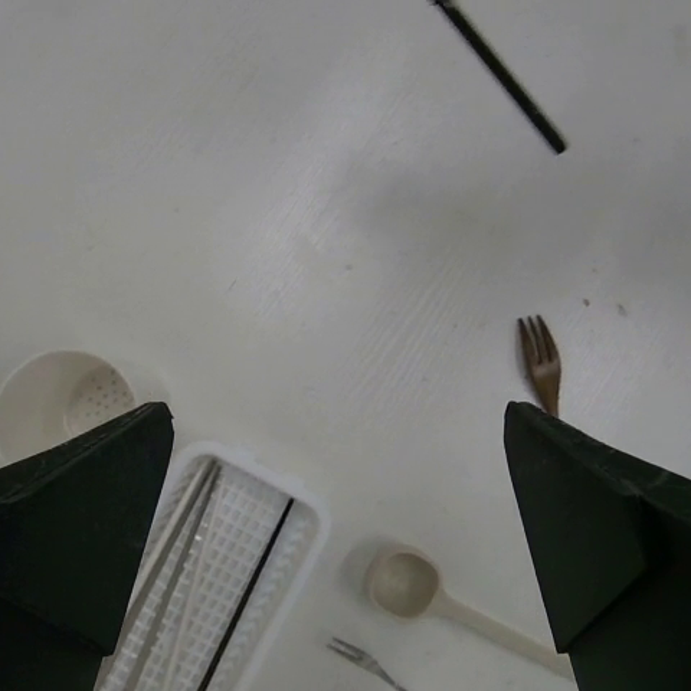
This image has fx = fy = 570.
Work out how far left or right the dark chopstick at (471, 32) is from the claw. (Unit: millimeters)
About 92 mm to the right.

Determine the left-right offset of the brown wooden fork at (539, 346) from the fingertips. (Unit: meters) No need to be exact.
0.14 m to the right, more or less.

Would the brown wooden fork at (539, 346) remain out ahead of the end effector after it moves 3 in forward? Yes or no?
yes

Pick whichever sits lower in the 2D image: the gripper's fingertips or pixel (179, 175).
The gripper's fingertips are lower in the 2D image.

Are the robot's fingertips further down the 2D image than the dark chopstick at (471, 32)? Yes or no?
Yes.

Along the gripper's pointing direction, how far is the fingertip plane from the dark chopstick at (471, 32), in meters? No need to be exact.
The dark chopstick at (471, 32): 0.36 m.

